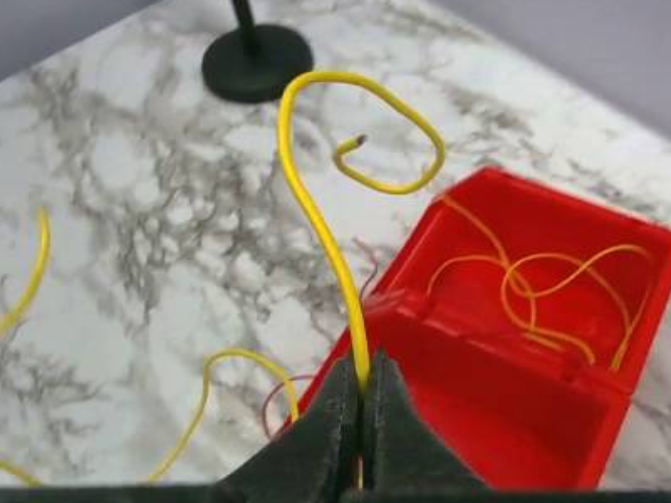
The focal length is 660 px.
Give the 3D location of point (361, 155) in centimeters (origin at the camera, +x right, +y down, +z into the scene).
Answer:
(2.3, -8.3, 58.0)

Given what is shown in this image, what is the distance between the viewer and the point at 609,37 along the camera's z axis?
546mm

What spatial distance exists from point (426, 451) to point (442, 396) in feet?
1.142

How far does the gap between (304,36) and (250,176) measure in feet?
0.651

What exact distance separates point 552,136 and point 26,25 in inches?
21.80

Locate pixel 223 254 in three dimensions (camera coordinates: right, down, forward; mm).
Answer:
(-87, 3, 532)

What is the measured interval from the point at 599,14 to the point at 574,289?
0.804 feet

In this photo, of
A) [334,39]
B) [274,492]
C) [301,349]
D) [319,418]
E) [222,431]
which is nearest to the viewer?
[274,492]

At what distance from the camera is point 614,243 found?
1.357 feet

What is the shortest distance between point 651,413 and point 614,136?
0.257m

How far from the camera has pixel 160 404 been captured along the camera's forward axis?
0.459 metres

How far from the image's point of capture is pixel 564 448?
386 millimetres

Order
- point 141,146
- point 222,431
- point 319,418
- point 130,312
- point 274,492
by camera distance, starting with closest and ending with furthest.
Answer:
point 274,492 < point 319,418 < point 222,431 < point 130,312 < point 141,146

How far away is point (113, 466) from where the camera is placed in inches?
17.15

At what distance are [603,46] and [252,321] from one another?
0.376 meters

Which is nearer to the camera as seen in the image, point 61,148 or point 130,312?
point 130,312

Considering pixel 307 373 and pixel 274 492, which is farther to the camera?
pixel 307 373

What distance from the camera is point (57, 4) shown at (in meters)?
0.738

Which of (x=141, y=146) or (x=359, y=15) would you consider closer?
(x=141, y=146)

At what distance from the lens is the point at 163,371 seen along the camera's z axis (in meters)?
0.474

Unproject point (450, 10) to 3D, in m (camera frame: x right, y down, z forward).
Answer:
(0.121, -0.251, 0.693)

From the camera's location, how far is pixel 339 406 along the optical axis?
0.367ft

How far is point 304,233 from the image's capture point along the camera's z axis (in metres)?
0.533
